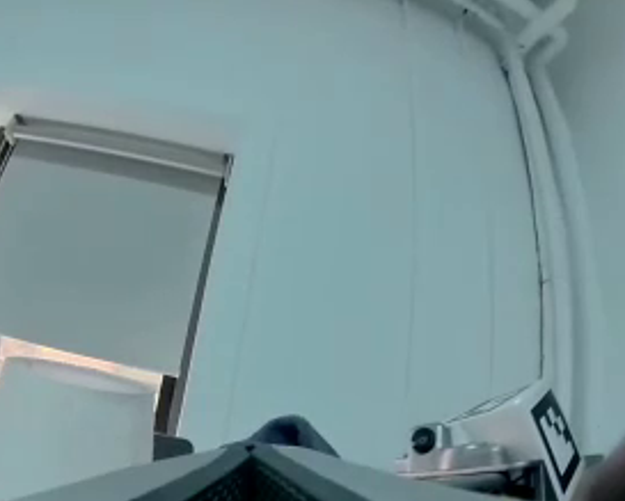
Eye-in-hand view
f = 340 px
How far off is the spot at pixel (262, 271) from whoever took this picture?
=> It's roughly 805 millimeters from the lens.
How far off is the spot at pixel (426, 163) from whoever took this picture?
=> It's roughly 1117 millimeters from the lens.
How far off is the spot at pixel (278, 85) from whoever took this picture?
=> It's roughly 1019 millimeters from the lens.
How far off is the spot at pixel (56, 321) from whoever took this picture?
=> It's roughly 755 millimeters from the lens.
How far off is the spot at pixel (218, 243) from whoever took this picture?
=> It's roughly 789 millimeters from the lens.
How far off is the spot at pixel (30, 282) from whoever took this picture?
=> It's roughly 762 millimeters from the lens.
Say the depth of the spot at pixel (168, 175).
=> 975 millimeters, roughly.
